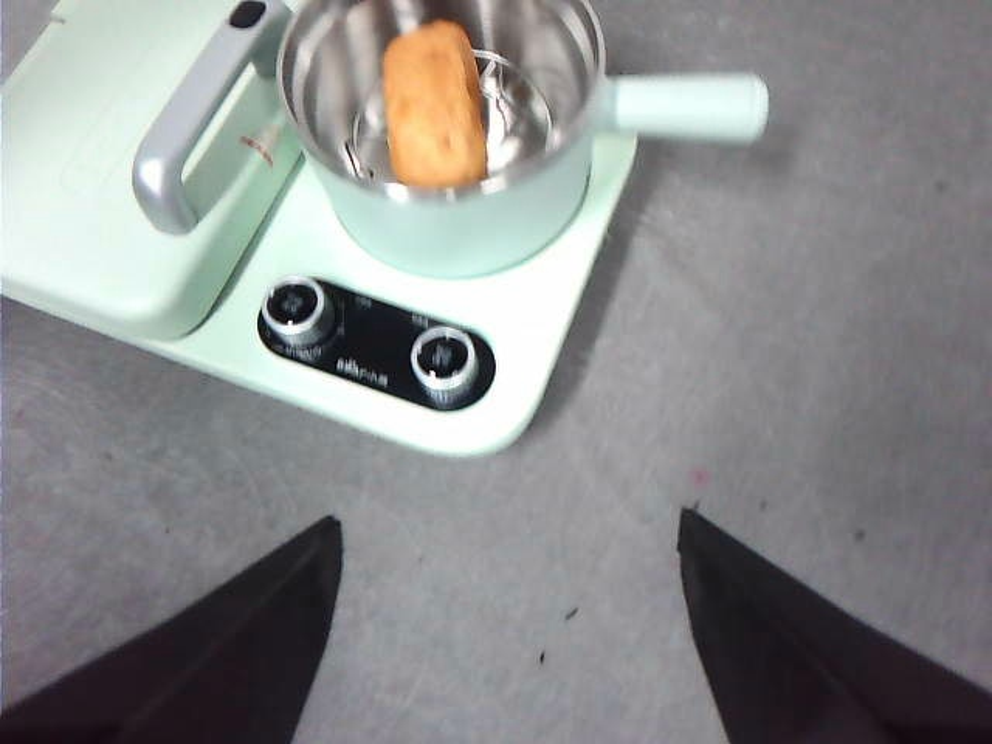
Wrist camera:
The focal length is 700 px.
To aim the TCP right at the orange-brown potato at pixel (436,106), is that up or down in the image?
up
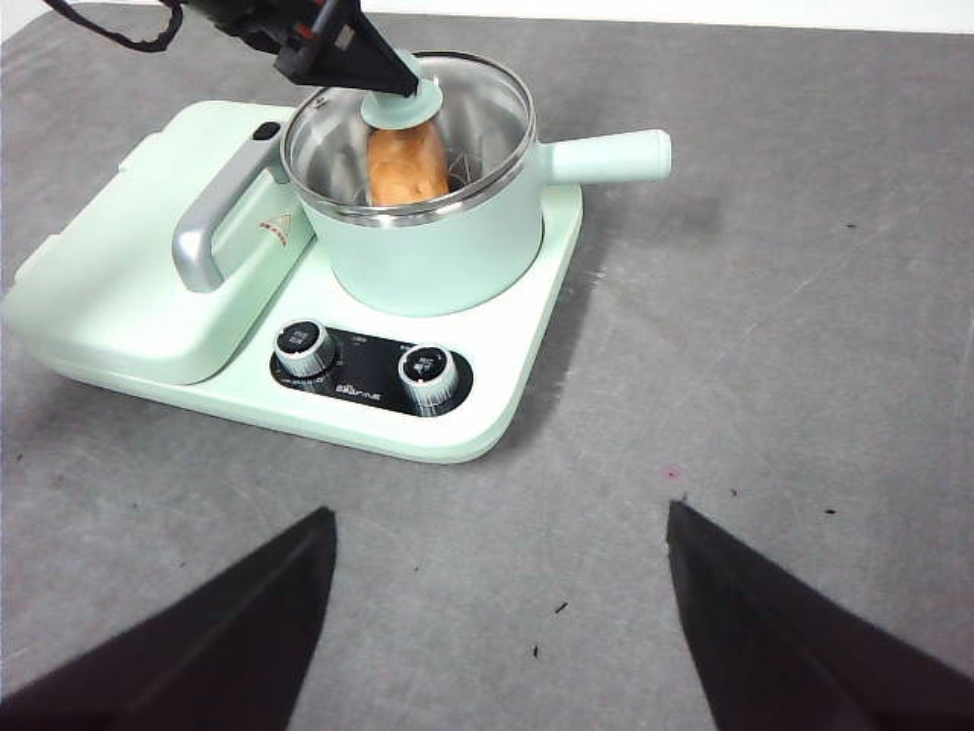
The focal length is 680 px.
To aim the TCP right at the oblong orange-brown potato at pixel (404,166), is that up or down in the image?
up
